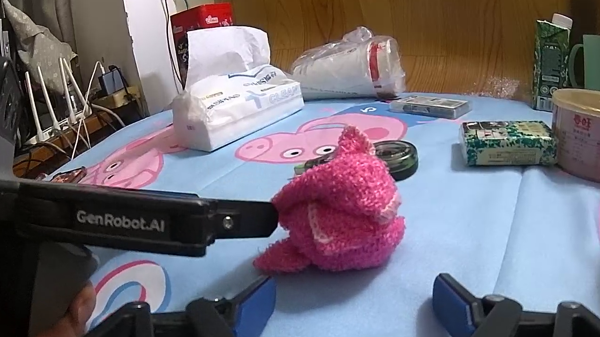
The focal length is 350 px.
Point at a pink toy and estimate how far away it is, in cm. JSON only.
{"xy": [339, 212], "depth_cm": 14.6}
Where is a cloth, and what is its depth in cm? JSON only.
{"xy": [516, 233], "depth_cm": 18.7}
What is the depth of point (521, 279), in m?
0.156
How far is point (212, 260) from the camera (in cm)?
20.4
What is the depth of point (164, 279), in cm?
19.0
